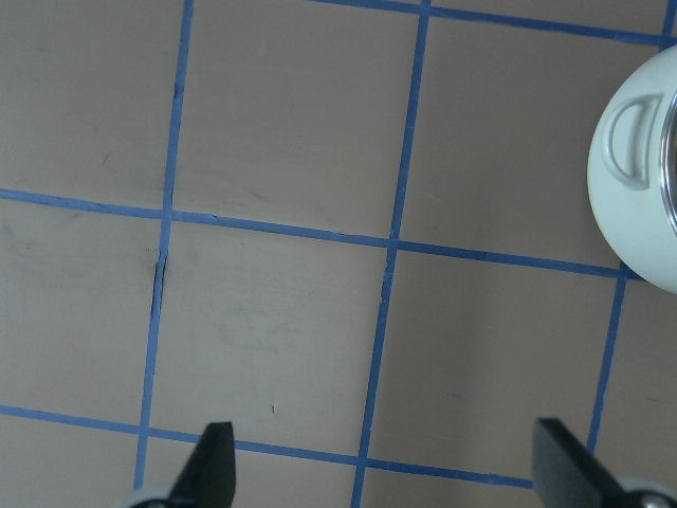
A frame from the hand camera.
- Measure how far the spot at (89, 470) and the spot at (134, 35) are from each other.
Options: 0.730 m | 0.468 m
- 0.468 m
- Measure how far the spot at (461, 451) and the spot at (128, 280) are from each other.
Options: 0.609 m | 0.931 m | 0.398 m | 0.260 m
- 0.398 m
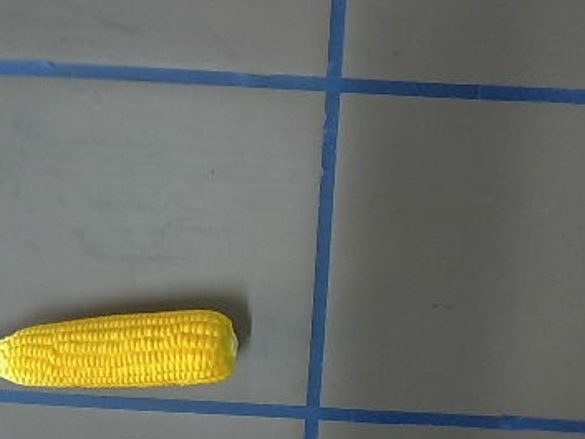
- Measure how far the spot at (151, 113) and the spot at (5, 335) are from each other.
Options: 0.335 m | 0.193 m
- 0.193 m
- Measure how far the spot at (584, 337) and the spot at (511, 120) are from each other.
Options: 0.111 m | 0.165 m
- 0.165 m
